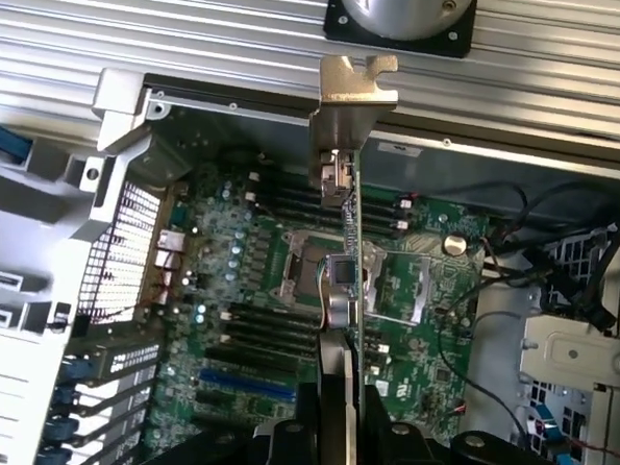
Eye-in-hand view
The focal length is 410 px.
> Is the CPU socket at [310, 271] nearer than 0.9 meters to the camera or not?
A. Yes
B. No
A.
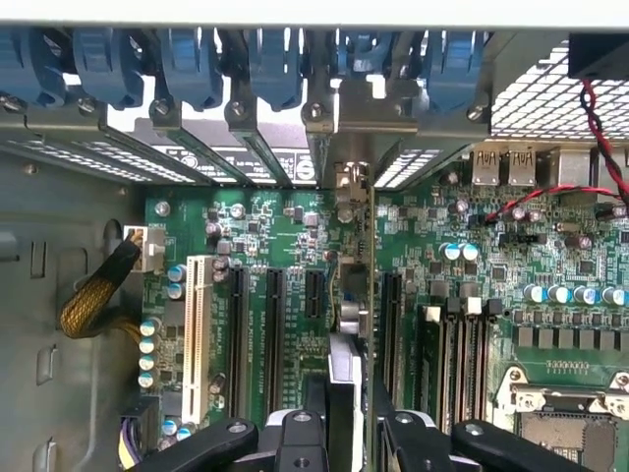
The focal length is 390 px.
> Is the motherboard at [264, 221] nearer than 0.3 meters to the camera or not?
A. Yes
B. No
A.
